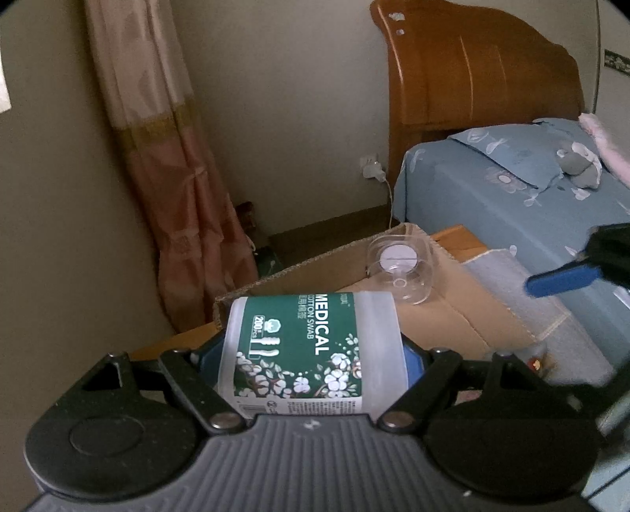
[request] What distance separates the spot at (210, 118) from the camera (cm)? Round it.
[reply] 86 cm.
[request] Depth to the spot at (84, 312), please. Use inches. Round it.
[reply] 13 in.
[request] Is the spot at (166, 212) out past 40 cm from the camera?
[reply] Yes.
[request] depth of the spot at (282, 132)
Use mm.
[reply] 994 mm.
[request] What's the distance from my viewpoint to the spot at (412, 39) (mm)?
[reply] 772 mm.
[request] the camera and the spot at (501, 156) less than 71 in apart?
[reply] Yes.
